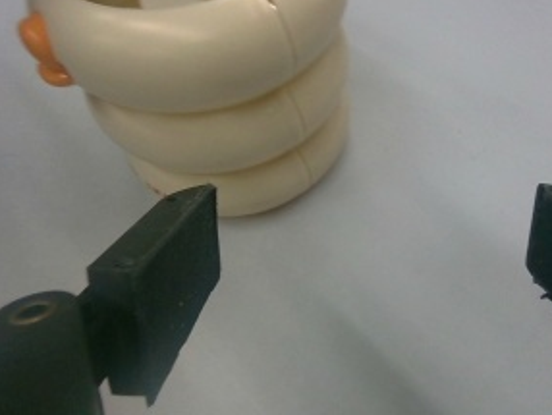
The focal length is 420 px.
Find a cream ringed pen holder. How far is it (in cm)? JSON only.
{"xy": [211, 74], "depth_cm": 11.3}
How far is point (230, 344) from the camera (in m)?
0.155
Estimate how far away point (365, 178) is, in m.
0.192
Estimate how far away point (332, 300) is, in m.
0.162
